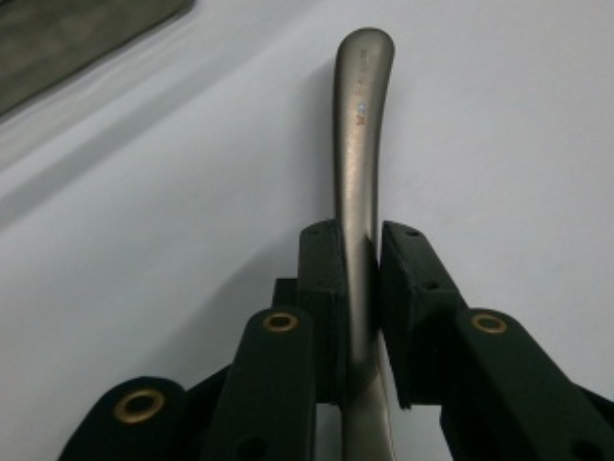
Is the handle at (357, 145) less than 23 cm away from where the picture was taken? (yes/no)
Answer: yes
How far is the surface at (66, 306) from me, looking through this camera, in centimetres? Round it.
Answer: about 11 cm
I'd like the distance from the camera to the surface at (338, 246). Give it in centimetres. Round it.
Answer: about 9 cm
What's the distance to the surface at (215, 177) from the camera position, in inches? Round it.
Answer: about 5 in
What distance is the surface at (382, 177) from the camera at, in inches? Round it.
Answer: about 5 in
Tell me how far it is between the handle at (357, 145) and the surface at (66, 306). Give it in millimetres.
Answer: about 89 mm
